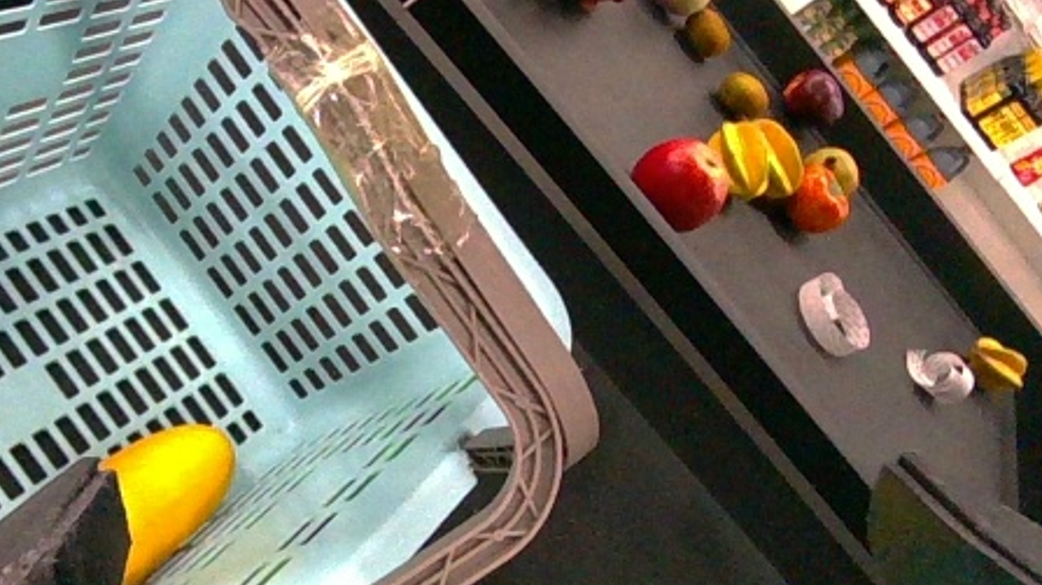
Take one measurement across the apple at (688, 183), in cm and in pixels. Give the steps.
Physical size ≈ 9.6 cm
Opposite edges: (655, 144), (715, 216)
Size in the image = √((715 - 655)² + (216 - 144)²) = 94 px
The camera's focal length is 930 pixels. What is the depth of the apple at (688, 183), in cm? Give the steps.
Distance = focal length × physical size / size in the image = 930 × 9.6 / 94 = 95.0 cm
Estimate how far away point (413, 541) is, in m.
0.320
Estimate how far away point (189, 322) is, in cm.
55.9
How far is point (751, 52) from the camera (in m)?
1.379
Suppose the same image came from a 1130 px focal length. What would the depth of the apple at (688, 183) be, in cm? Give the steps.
Distance = focal length × physical size / size in the image = 1130 × 9.6 / 94 = 115.4 cm
